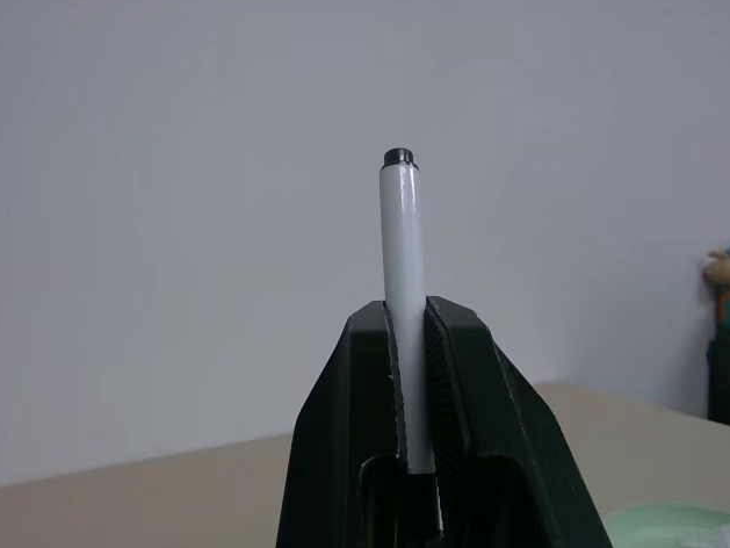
From the viewpoint of this photo, the marker at (x=403, y=283) is 8.9 centimetres away.
Pixel (x=411, y=412) has a depth from the camera of 8.1 centimetres.
Relative to the camera, pixel (x=383, y=195) sits at a depth of 9.6 centimetres.
Comparing pixel (x=373, y=359) with pixel (x=392, y=197), the nearer to the camera is pixel (x=373, y=359).
The distance separating the marker at (x=403, y=283) and pixel (x=626, y=50) is roughly 100.6 centimetres.
